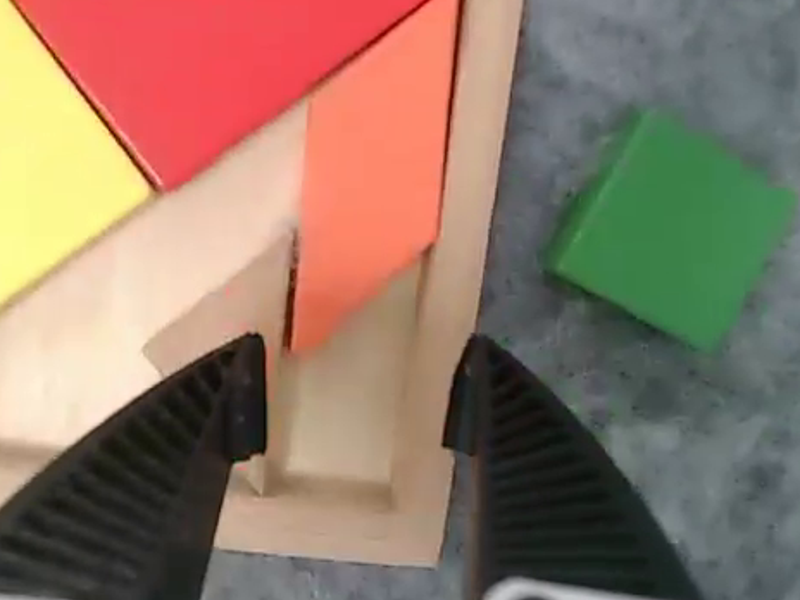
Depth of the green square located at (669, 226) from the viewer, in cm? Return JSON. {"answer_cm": 15.0}
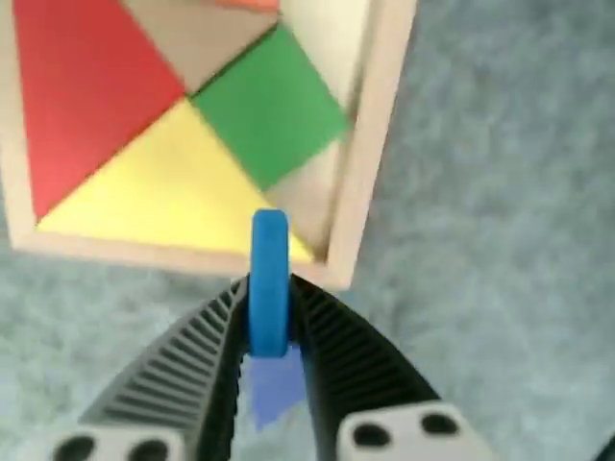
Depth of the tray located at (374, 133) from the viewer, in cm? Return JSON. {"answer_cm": 14.1}
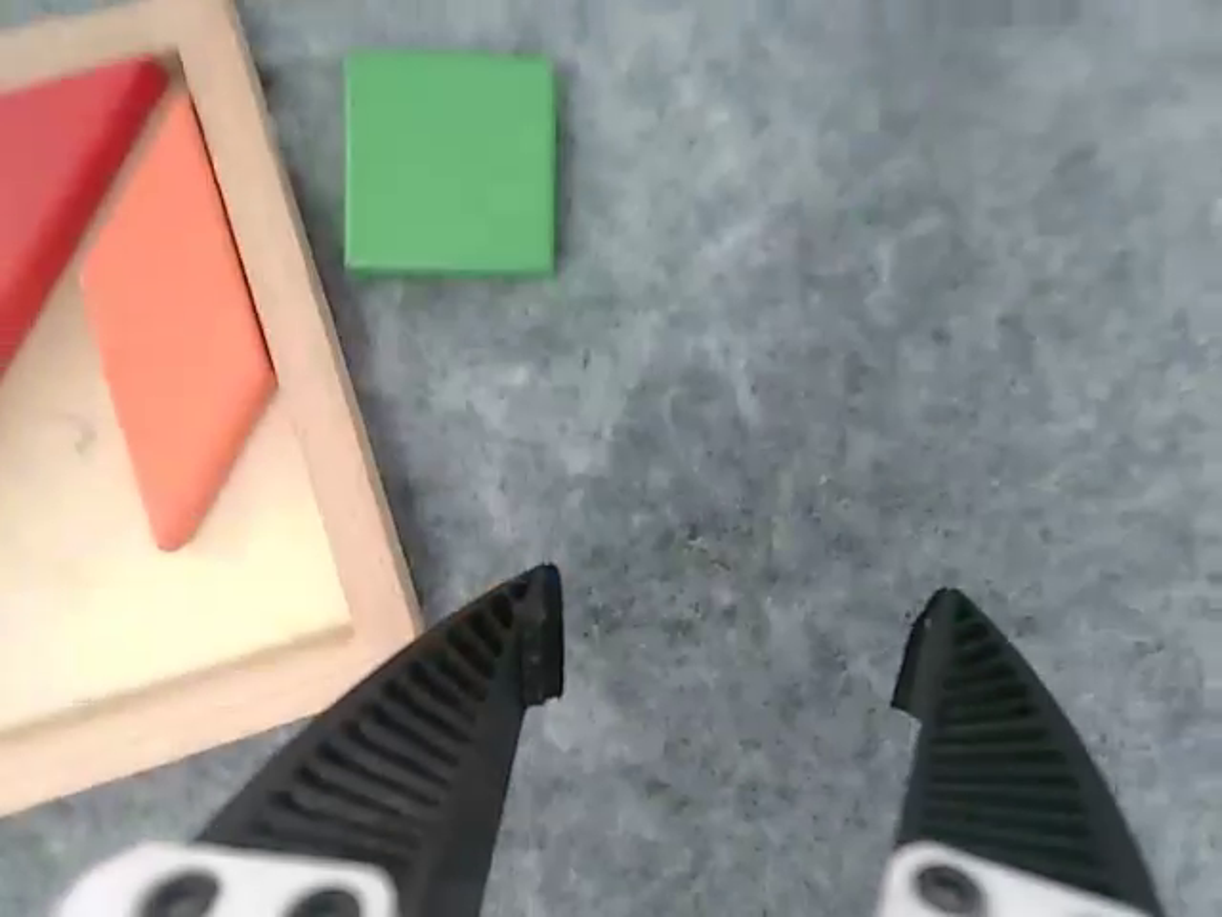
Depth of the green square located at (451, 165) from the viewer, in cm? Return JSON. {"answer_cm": 14.7}
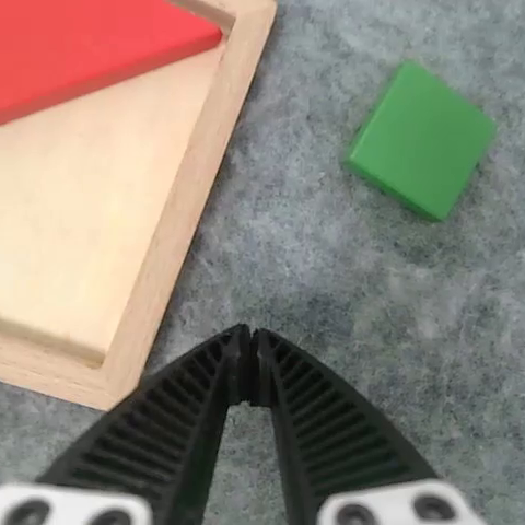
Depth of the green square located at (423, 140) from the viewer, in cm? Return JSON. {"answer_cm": 14.9}
